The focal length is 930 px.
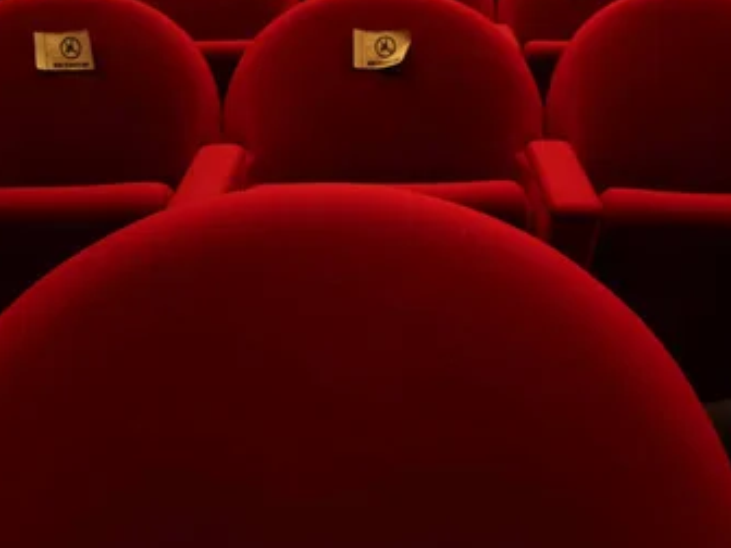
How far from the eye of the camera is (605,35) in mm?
1367

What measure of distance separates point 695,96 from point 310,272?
103cm

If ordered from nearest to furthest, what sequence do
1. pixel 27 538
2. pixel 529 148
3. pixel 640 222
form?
1. pixel 27 538
2. pixel 640 222
3. pixel 529 148

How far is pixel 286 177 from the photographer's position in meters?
1.37

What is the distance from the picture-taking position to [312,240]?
46 centimetres

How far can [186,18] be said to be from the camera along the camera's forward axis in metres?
2.20

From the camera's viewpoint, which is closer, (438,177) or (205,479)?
(205,479)

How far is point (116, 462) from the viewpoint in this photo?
448 mm

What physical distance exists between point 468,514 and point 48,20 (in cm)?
116

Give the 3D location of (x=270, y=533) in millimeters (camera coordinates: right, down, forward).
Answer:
(-48, 131, 463)

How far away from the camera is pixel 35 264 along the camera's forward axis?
1.07 m

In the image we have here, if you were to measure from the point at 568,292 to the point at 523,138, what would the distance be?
3.02 feet

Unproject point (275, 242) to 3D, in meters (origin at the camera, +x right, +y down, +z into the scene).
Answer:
(-0.04, -0.02, 0.46)

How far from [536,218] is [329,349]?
72 centimetres

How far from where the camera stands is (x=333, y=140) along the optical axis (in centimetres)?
137

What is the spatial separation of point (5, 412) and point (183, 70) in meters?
1.02

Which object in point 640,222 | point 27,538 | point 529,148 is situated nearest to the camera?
point 27,538

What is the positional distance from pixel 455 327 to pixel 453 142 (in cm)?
94

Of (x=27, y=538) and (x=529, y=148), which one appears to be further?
(x=529, y=148)

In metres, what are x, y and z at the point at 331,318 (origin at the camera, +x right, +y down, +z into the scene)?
(-0.02, 0.02, 0.46)

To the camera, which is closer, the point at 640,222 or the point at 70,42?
the point at 640,222

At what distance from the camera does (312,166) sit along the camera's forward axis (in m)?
1.37

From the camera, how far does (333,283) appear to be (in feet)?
1.50
